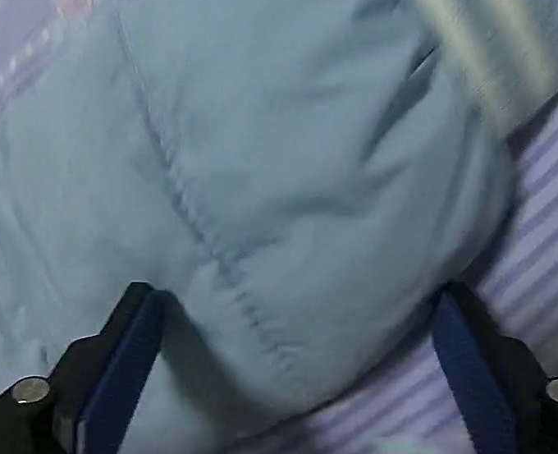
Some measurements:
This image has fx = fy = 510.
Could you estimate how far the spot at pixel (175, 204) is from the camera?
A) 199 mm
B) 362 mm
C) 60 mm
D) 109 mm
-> D)
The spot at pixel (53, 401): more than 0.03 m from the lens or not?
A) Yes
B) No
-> A)
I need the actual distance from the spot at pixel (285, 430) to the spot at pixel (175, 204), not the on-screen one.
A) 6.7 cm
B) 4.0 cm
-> A)
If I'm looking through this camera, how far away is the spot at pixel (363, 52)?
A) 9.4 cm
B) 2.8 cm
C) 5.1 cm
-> A)
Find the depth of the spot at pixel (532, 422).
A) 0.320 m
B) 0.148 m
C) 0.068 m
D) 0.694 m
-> C)
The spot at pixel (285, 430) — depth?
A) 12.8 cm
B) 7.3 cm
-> A)
